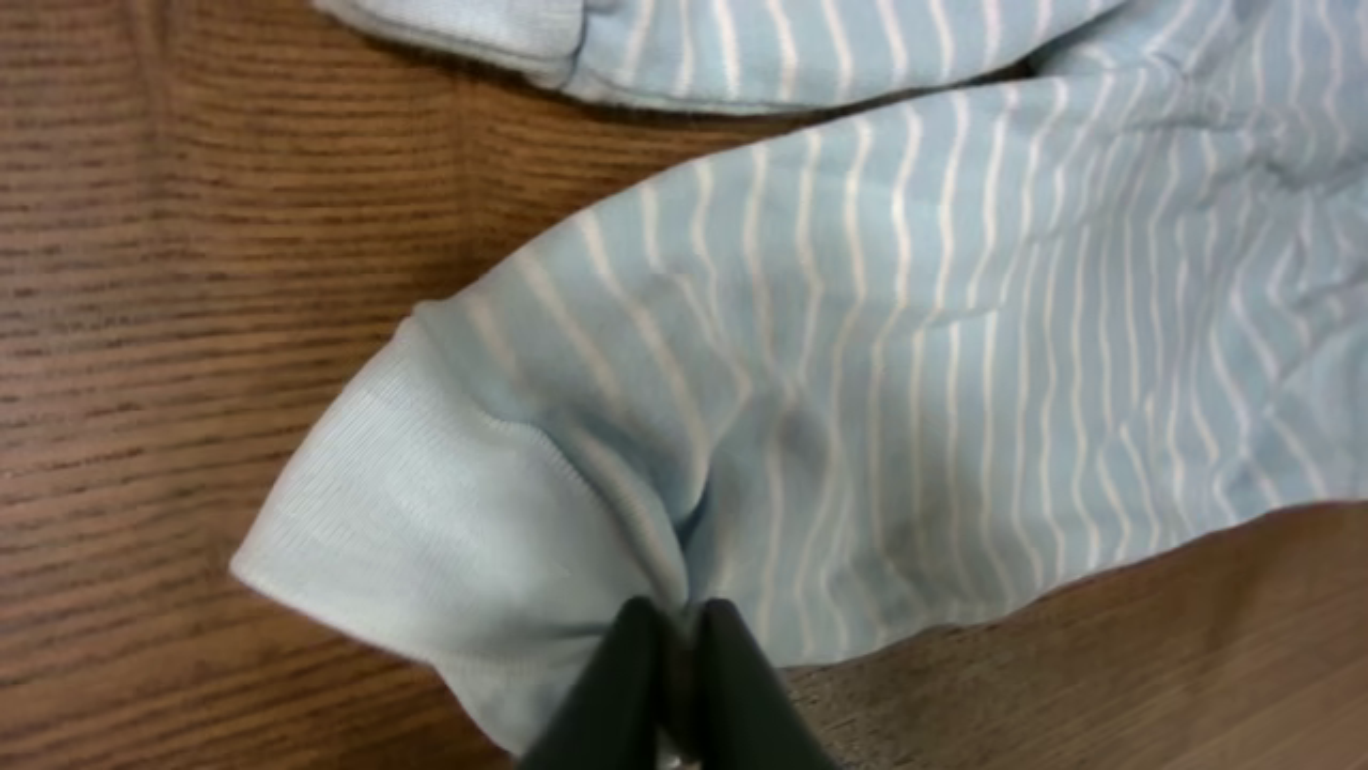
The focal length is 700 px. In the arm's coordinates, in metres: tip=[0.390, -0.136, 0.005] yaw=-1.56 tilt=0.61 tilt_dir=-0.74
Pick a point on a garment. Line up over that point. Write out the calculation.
Garment: pixel (937, 353)
Going straight down, the gripper lands at: (655, 614)
Offset right in the image ≈ 0.061 m
Offset up in the image ≈ 0.040 m
Image right, in the arm's axes = (cos(yaw), sin(yaw)) = (cos(-1.56), sin(-1.56)) = (0.011, -1.000)
Image up, in the arm's axes = (-sin(yaw), cos(yaw)) = (1.000, 0.011)
Move = offset right · image right + offset up · image up = 0.061 · (0.011, -1.000) + 0.040 · (1.000, 0.011) = (0.041, -0.061) m
Goal = tip + move = (0.390, -0.136) + (0.041, -0.061) = (0.431, -0.197) m
Distance to move = √(0.041² + (-0.061)²) = 0.073 m
Lined up already (within 0.02 m)? 0.073 ≥ 0.02, so no
